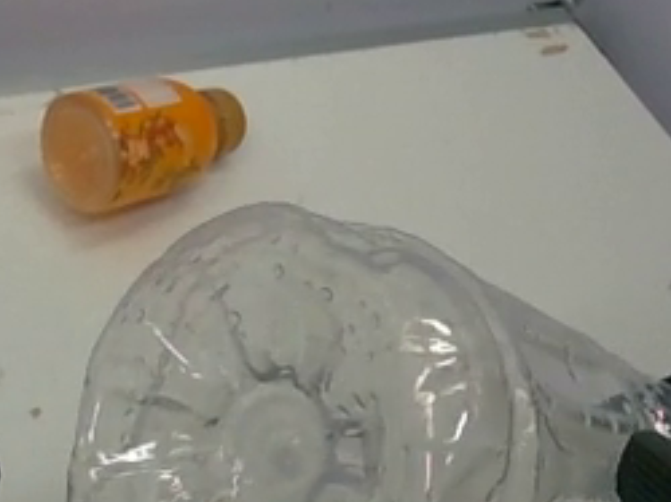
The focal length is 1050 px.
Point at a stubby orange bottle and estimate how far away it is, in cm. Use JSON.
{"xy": [127, 140], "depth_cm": 53.1}
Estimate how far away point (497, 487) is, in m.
0.14
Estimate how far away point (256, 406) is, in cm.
14.2
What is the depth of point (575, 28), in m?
0.85
